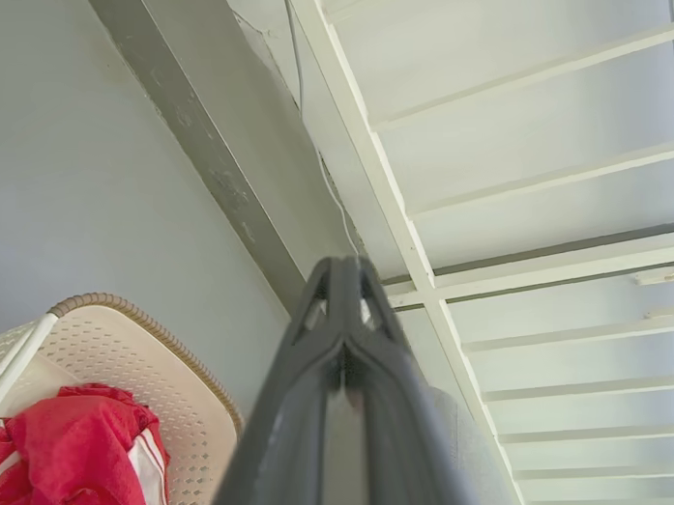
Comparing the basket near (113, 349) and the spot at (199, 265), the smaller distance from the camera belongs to the basket near (113, 349).
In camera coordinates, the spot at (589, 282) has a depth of 1.080 meters.
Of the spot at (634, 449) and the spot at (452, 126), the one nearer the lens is the spot at (452, 126).
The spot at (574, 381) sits 1.175 meters from the camera.
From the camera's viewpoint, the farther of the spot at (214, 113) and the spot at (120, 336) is the spot at (214, 113).
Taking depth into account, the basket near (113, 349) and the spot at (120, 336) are 0.027 meters apart.
